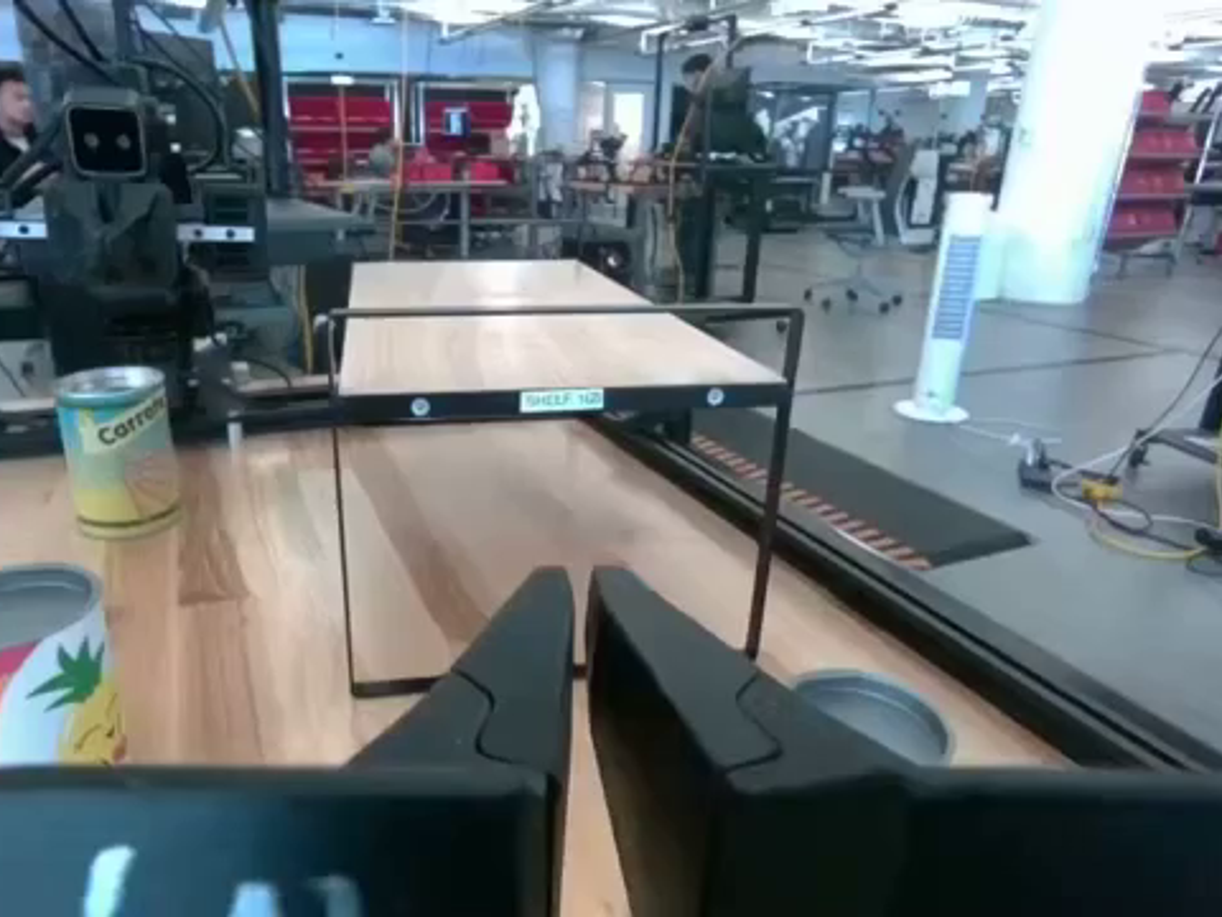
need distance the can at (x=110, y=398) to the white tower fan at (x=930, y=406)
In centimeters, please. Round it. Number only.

331

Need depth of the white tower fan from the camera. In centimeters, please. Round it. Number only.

321

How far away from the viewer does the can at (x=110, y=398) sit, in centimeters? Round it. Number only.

50

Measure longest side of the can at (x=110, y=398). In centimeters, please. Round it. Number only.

11

